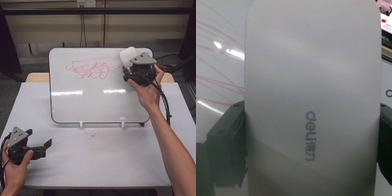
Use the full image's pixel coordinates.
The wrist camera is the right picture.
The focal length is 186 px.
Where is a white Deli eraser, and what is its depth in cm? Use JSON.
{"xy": [311, 101], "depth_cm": 8.0}
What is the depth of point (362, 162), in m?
0.083
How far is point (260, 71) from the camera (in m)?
0.081
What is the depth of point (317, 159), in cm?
8.3
